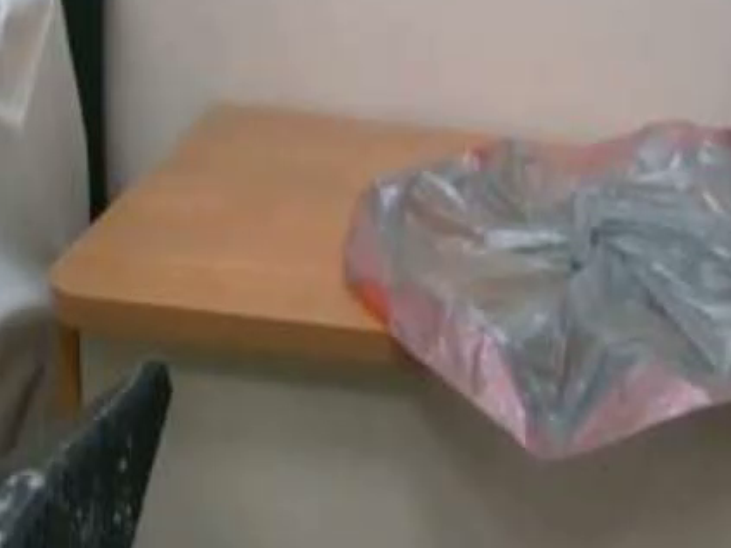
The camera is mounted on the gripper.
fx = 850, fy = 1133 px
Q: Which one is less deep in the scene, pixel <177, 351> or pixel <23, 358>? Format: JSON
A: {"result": "pixel <177, 351>"}
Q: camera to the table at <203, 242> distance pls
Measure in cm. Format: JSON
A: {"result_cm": 45.9}
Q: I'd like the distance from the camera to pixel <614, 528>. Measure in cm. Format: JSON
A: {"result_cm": 42.8}
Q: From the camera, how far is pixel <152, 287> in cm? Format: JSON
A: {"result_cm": 41.0}
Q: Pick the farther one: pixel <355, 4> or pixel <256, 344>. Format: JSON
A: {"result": "pixel <355, 4>"}
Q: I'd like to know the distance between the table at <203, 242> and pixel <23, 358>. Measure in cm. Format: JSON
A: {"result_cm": 13.5}
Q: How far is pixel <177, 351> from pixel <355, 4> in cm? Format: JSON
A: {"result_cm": 34.4}
